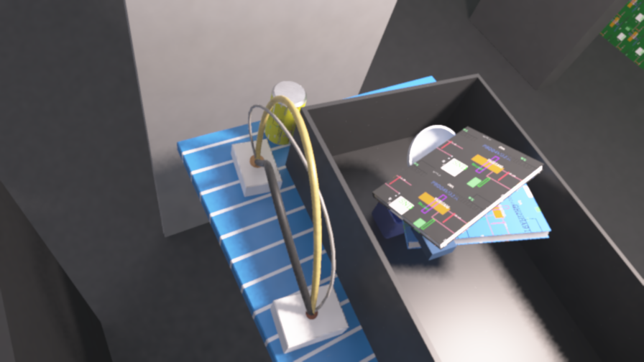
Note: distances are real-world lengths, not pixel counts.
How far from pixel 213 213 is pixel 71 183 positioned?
1.153 metres

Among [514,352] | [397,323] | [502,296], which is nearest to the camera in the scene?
[397,323]

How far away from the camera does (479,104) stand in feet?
2.910

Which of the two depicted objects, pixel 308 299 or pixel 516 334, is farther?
pixel 516 334

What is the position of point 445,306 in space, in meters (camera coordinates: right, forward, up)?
(0.218, 0.767, -0.222)

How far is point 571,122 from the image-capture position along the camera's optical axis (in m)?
2.528

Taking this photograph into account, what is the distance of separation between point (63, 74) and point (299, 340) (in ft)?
5.969

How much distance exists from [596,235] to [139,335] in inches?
51.99

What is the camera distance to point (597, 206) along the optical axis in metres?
2.200

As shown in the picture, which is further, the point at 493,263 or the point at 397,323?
the point at 493,263

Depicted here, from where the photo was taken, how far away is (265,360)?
1453mm

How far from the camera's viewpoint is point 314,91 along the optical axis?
1314 mm

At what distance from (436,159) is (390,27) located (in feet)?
6.945

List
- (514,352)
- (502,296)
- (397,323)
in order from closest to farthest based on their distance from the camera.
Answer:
(397,323), (514,352), (502,296)

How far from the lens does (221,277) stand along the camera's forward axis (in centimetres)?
157.1

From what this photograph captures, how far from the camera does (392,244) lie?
0.812m

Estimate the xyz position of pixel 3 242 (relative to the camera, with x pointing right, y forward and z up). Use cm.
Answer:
(-44.1, 60.0, -8.5)

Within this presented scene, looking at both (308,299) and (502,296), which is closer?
(308,299)

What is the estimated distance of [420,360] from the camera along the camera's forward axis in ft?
1.869

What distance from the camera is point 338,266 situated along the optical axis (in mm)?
739

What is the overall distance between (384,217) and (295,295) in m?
0.228

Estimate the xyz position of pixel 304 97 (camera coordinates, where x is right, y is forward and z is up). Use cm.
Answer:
(-3.3, 80.2, 15.5)

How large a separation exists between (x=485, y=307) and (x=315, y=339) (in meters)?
0.333
